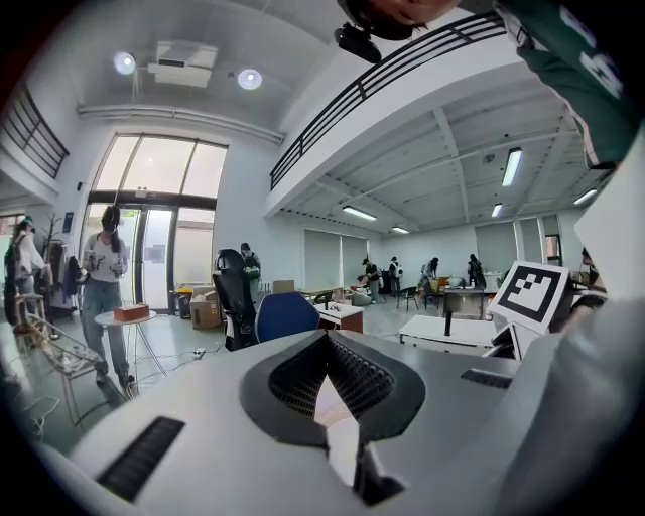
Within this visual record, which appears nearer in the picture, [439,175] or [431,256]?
[439,175]

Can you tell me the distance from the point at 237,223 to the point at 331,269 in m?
3.034

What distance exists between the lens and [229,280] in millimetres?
990

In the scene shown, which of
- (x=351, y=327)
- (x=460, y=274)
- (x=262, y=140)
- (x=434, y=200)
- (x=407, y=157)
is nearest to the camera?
(x=351, y=327)

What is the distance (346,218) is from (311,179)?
2751 millimetres

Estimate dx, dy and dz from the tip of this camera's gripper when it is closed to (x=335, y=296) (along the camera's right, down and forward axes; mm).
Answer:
(292, 1097, 4180)

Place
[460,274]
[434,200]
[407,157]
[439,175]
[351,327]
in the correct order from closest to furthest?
[351,327]
[407,157]
[439,175]
[434,200]
[460,274]

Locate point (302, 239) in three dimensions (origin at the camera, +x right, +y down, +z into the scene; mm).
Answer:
(-613, -496, 4220)

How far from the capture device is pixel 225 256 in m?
0.988

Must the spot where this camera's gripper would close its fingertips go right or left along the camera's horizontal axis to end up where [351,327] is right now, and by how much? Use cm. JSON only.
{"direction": "right", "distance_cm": 29.0}

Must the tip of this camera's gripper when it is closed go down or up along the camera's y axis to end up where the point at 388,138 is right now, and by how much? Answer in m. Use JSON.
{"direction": "up", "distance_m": 1.579}

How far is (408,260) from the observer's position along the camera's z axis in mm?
5324

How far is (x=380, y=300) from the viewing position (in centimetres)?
507.1

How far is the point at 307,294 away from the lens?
11.387 ft

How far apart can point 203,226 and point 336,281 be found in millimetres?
4079

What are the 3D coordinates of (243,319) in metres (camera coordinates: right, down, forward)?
(-0.611, 0.475, 1.018)

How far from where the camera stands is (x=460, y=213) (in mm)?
3641

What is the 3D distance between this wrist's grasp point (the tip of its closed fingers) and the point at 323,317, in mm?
1765

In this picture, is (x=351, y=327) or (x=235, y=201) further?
(x=235, y=201)

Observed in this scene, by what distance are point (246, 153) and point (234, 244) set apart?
2.408 m

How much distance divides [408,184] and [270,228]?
3.248 metres

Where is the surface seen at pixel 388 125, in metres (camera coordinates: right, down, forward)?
(0.625, -1.291, 1.148)

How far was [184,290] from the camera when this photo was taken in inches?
90.47

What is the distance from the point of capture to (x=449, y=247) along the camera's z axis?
4.426 m

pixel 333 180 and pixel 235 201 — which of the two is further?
pixel 235 201

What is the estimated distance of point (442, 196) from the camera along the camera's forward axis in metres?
2.845

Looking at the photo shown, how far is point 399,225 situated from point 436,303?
108.71 inches
